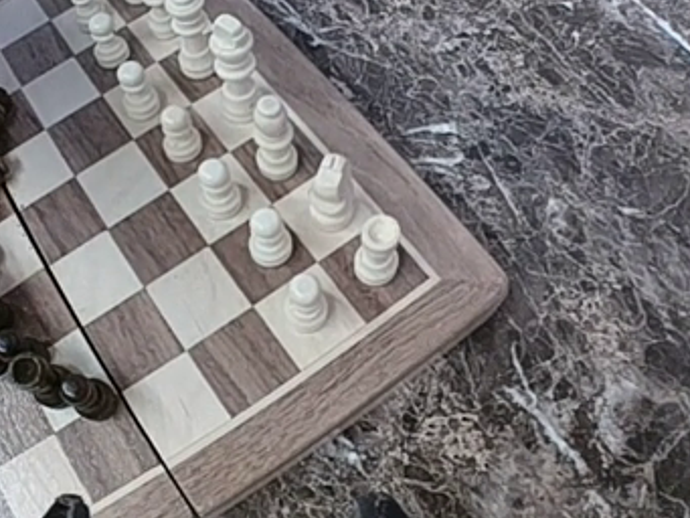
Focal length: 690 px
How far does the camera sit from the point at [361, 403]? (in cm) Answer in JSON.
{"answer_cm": 24.4}

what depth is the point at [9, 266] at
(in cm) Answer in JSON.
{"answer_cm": 25.8}

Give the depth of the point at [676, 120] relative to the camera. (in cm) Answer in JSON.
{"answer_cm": 32.2}

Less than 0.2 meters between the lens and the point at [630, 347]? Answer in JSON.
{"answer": false}

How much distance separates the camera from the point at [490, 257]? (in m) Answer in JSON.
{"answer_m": 0.267}

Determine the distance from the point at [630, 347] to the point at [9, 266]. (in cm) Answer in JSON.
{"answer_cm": 26.0}

